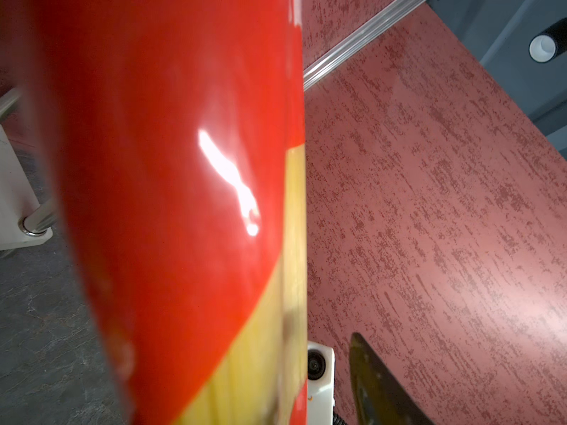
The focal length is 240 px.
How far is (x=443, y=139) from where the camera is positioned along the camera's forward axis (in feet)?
2.04

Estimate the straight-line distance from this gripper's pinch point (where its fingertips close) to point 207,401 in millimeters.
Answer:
35

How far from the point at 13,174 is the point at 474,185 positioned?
0.89m

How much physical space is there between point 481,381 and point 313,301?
1.341ft

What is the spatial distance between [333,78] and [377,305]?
60.6 cm

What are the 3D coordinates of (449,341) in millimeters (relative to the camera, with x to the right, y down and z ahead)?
(395, 288, 575)

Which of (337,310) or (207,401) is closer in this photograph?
(207,401)

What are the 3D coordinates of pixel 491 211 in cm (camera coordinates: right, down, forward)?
(50.0, -0.2, 57.9)

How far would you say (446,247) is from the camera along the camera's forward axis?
59.5 centimetres

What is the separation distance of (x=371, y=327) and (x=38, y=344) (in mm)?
640

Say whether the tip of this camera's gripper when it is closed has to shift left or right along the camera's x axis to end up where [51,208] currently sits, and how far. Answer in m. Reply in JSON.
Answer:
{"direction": "left", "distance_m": 0.305}

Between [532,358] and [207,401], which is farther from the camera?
[532,358]

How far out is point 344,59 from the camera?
2.294 feet

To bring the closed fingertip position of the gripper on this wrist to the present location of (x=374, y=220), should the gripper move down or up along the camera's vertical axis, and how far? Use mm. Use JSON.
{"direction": "up", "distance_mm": 30}

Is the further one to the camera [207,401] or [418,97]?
[418,97]

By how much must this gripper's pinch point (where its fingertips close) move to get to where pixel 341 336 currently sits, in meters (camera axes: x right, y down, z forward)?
(0.155, 0.255, 0.539)

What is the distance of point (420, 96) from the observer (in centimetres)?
64.5

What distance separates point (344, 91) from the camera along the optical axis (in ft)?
2.28

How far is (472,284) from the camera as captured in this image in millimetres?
574

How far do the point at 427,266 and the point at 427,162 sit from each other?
251 millimetres

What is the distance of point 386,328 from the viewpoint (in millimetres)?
610

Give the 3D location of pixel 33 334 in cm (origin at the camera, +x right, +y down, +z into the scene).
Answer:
(-33.8, 15.5, 32.0)

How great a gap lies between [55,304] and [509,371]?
895 mm

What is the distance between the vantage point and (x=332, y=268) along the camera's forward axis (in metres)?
0.66

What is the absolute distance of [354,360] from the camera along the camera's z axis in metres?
0.09
